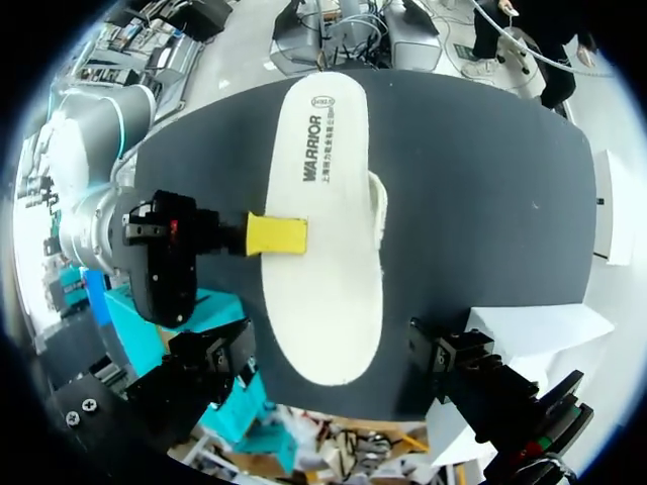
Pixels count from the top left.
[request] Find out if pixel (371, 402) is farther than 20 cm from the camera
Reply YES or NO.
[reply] YES
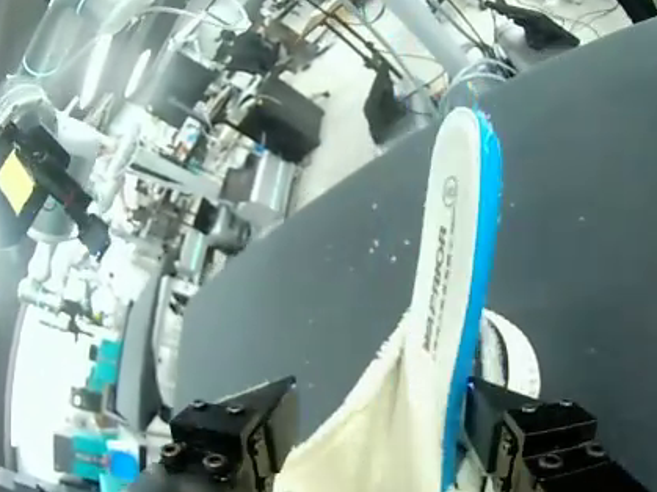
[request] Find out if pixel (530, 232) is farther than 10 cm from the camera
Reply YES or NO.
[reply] YES
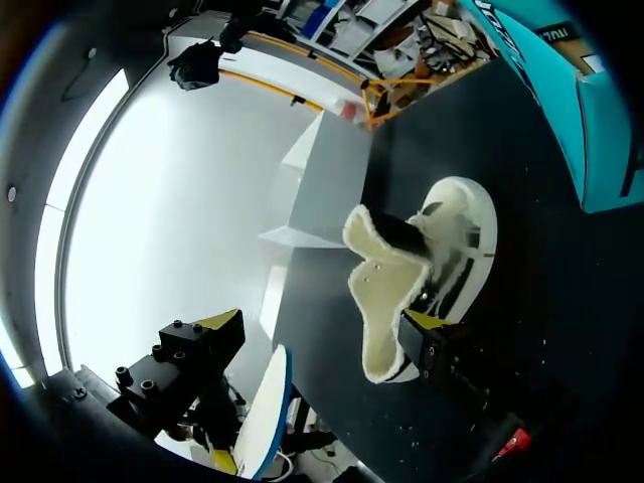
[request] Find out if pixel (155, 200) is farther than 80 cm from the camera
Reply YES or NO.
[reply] YES
